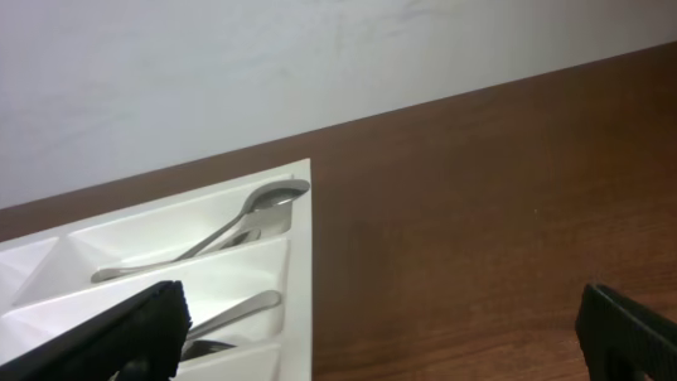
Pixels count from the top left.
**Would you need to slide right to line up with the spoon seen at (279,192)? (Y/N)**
N.

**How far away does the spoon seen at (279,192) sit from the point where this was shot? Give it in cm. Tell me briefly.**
I'd estimate 39.2 centimetres.

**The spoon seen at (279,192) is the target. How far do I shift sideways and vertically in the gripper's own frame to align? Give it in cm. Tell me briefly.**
Go 9.7 centimetres to the left and 12.7 centimetres down.

